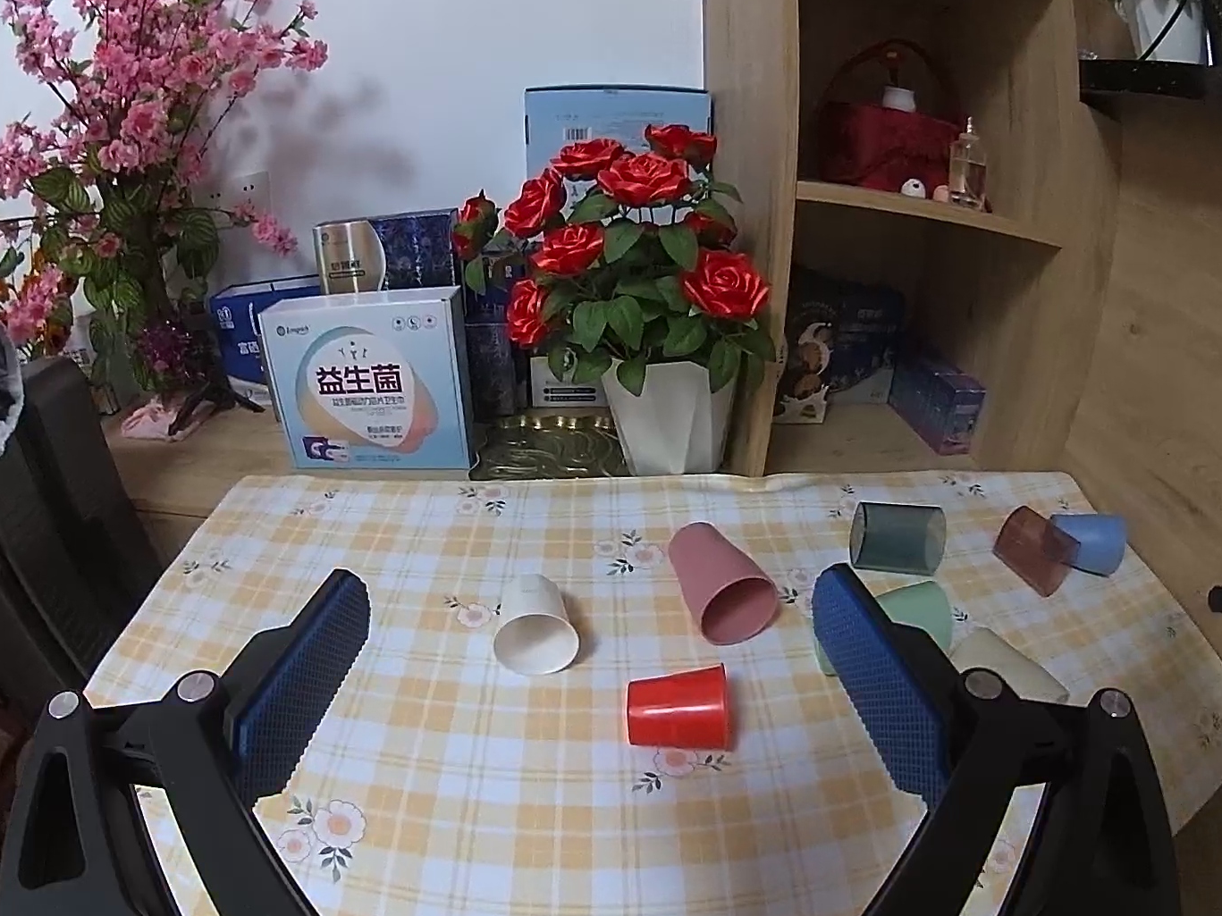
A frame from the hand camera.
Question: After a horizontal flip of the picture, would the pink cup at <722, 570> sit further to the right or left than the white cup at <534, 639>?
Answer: left

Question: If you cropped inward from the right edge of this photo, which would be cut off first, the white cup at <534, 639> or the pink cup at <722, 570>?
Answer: the pink cup

